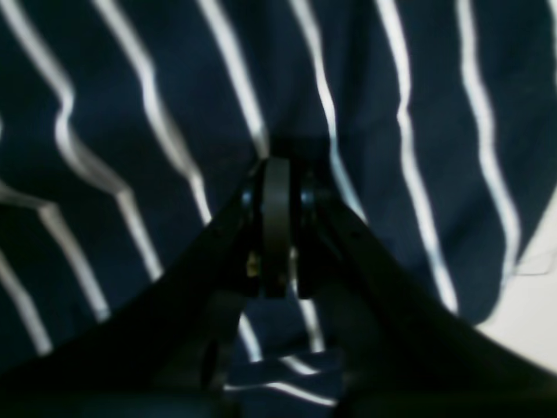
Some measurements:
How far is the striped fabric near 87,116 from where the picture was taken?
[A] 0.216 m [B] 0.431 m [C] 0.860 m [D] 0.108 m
[D]
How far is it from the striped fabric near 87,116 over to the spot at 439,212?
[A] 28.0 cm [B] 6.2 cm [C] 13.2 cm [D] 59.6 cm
[C]
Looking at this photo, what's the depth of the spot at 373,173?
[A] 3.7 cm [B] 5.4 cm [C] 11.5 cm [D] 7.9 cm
[C]
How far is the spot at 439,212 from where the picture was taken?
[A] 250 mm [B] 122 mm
[B]
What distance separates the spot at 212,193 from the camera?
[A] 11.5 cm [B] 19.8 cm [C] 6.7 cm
[A]
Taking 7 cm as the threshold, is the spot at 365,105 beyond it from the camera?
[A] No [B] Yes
[B]
